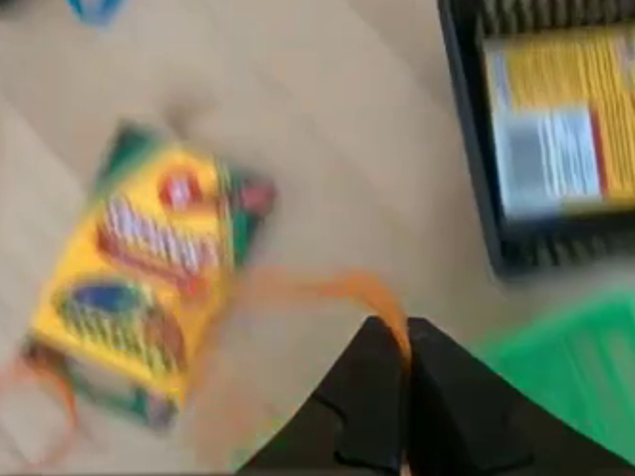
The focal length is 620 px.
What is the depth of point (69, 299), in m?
0.258
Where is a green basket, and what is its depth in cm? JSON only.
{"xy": [584, 364], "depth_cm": 26.2}
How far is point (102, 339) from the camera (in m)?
0.257
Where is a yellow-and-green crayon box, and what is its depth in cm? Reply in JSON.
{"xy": [132, 301], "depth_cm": 25.7}
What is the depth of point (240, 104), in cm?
27.3
